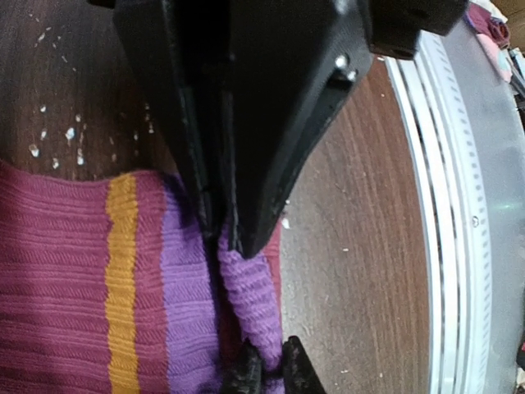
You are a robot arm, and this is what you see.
The gap from the gripper tips to the sock at (110, 305) is around 5.9 cm.
